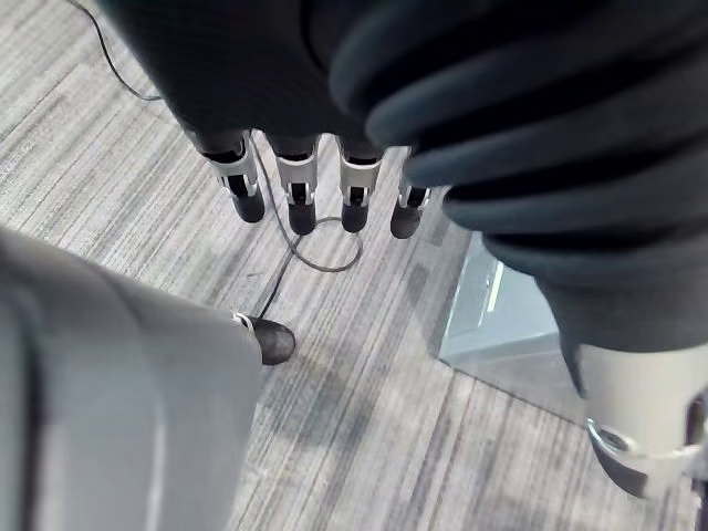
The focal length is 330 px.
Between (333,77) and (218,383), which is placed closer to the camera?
(333,77)

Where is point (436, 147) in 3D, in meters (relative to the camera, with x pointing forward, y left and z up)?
(0.087, -0.019, 0.034)

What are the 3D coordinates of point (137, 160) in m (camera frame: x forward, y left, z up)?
(0.568, 0.387, 0.197)

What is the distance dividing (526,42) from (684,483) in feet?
2.759

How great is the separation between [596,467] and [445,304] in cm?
36.3

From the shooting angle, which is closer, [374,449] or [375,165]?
[375,165]

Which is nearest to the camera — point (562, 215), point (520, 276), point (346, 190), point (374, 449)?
point (562, 215)

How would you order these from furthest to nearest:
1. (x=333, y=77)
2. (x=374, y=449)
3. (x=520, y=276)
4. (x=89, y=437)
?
(x=374, y=449)
(x=520, y=276)
(x=89, y=437)
(x=333, y=77)

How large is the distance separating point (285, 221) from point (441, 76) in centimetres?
53.4

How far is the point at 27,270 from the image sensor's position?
12.2 centimetres

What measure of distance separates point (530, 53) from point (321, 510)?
1.805 ft

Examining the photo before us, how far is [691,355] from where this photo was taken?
0.112 m

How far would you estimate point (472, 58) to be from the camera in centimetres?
6.8

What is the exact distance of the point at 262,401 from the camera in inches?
19.28

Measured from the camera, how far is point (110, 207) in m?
0.538

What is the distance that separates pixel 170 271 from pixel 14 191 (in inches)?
11.11

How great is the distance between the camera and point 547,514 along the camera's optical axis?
51.5 centimetres

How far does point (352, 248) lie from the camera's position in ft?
1.914

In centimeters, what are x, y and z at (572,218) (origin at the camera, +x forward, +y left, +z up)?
(8.5, -5.3, 1.5)

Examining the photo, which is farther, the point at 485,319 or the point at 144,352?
the point at 485,319

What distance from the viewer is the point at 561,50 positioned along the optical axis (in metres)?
0.062

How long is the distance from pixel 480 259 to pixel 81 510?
50.3cm

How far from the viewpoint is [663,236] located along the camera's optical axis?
0.271 feet
